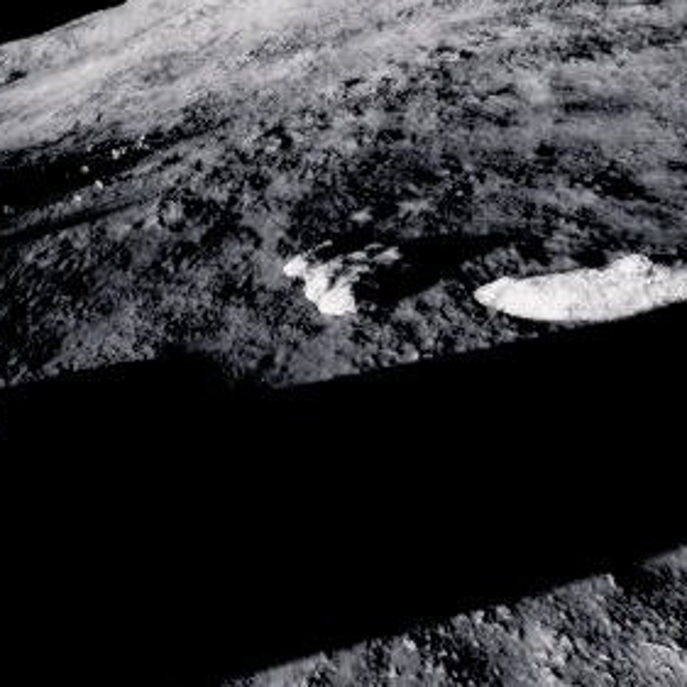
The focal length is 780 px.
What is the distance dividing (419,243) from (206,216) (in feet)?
19.2

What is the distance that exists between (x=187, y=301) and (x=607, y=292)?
598 cm

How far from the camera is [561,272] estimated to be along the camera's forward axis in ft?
32.2

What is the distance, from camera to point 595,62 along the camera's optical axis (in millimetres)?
20616

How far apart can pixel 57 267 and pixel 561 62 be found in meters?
13.5

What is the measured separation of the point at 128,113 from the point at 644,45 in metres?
27.2

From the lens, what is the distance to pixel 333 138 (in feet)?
67.1

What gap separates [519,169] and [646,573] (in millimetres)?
10196

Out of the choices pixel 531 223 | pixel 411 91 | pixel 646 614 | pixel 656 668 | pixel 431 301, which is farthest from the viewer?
pixel 411 91

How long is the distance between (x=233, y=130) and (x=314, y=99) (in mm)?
3285

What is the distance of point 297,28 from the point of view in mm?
48253

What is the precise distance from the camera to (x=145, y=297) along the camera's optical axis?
12844mm

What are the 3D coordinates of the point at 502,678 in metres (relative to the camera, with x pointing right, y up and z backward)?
(0.97, -2.14, -4.95)

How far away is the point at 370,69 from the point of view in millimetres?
28997

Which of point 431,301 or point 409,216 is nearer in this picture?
point 431,301

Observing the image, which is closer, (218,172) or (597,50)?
(218,172)

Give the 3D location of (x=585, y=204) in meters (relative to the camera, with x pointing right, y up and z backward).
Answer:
(3.32, 1.89, -12.59)

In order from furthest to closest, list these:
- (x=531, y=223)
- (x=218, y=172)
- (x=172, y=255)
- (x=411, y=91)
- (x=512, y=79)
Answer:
(x=411, y=91)
(x=512, y=79)
(x=218, y=172)
(x=172, y=255)
(x=531, y=223)

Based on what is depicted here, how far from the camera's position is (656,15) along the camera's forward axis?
23143 millimetres

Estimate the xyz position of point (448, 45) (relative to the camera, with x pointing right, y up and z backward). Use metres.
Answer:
(3.05, 9.57, -28.66)

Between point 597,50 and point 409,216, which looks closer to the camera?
point 409,216

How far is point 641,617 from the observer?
5.30 metres

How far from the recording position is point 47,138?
41.5m
